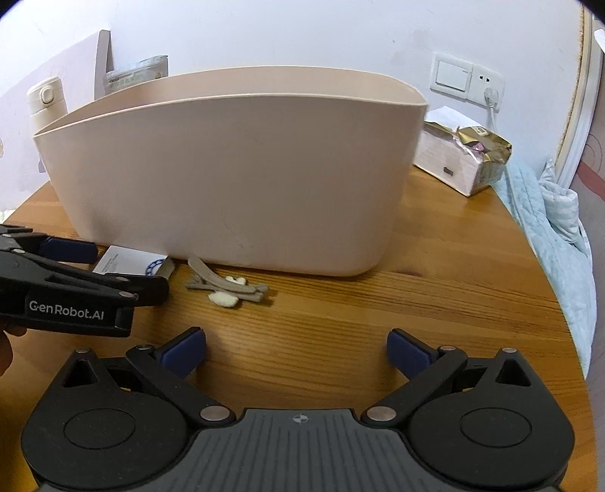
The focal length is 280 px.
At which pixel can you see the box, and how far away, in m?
[129,261], 0.181 m

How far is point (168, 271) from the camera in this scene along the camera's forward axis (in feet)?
0.614

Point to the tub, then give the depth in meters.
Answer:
(235,182), 0.134 meters

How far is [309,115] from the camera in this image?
0.105 meters

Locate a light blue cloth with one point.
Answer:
[548,227]

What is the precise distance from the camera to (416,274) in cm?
19.8

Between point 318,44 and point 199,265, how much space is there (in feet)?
1.762

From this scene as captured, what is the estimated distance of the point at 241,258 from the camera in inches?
7.01

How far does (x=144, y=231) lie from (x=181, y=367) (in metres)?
0.111

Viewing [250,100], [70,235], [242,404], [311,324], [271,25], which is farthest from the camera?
[271,25]

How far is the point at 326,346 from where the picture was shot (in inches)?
6.11

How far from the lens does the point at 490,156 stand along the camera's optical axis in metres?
0.263

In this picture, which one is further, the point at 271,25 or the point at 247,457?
the point at 271,25

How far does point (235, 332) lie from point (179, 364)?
0.198ft

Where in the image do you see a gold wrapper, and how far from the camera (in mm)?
(497, 146), 281 mm

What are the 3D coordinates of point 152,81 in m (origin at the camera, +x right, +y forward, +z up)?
(-0.182, 0.256, 0.227)

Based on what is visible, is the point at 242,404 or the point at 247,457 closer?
the point at 247,457

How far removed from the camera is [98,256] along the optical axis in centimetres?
19.9

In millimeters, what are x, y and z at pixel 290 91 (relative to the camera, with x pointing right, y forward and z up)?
(-11, 266, 191)

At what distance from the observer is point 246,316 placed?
0.168 m

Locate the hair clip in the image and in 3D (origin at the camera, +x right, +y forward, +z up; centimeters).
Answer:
[227, 288], at (-4.5, 17.0, -1.3)

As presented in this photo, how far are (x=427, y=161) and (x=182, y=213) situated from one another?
307 mm
